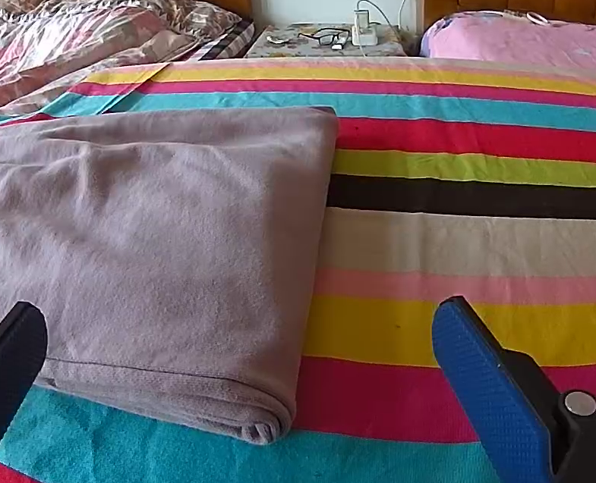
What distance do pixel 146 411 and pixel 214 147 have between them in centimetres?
18.9

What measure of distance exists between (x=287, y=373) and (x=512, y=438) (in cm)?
13.8

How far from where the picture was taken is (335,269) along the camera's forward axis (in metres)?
0.292

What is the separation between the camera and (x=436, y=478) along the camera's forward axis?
0.185 metres

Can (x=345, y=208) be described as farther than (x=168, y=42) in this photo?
No

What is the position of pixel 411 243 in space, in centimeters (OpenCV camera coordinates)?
(7.5, 0.2, 30.6)

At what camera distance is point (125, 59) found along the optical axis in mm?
1143

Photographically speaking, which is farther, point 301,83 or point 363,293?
point 301,83

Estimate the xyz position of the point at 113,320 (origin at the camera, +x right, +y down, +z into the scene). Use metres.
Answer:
(-0.086, 0.040, 0.210)

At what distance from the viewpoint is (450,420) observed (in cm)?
20.7

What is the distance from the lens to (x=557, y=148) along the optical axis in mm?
389

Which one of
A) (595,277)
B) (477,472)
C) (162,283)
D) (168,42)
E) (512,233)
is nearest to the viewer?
(477,472)

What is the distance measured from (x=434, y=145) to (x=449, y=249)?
0.461 ft

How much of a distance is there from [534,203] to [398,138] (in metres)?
0.143

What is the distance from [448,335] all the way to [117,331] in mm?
154

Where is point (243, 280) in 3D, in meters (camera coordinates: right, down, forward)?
(-0.027, 0.019, 0.231)

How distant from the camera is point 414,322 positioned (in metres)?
0.255

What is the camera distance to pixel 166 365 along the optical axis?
0.192m

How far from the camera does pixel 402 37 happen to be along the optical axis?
1478mm

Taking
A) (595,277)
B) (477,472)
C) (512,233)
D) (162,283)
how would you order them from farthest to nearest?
(512,233)
(595,277)
(162,283)
(477,472)

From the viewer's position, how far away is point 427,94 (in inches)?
19.39

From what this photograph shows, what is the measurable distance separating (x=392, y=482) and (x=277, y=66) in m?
0.525

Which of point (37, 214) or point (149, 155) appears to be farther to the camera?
point (149, 155)
